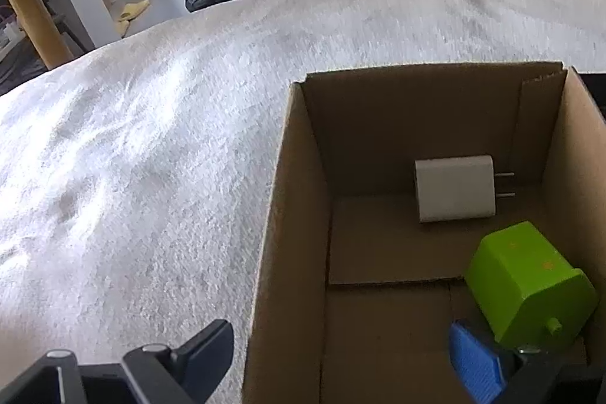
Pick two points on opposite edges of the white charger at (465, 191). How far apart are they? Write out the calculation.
Real size: about 3.5 cm
Endpoints: (463, 157), (467, 218)
Apparent size = sqrt((467 - 463)^2 + (218 - 157)^2) = 61 px
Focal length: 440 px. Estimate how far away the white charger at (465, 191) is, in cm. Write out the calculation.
Distance from the camera = focal length * real size / apparent size = 440 * 3.5 / 61 = 25.2 cm
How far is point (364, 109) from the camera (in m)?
0.236
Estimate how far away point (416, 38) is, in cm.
44.6
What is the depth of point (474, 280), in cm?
20.9
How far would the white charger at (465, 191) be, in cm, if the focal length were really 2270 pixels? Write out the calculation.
Distance from the camera = focal length * real size / apparent size = 2270 * 3.5 / 61 = 130.2 cm
